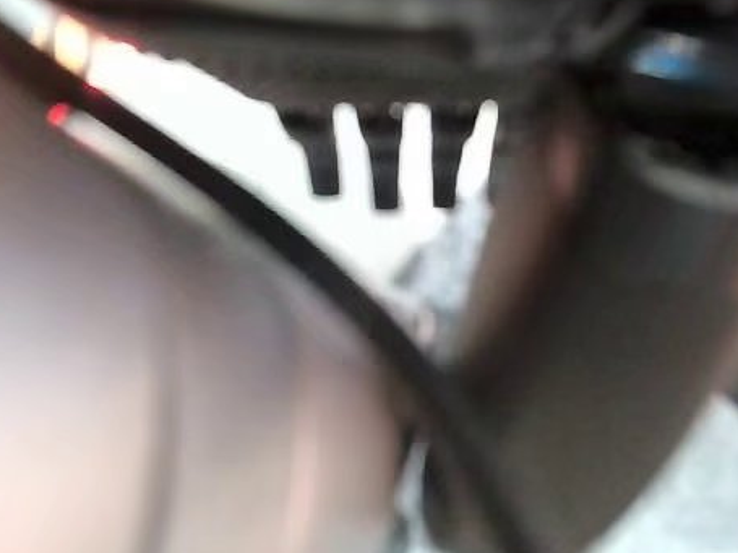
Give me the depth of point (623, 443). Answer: 0.070 meters
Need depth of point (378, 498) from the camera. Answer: 0.093 meters
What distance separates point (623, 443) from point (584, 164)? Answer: 0.043 meters
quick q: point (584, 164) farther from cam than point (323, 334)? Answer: no
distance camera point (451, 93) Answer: 0.065 meters
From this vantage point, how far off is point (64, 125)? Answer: 0.069 meters
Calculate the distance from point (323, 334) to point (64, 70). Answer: 0.056 meters
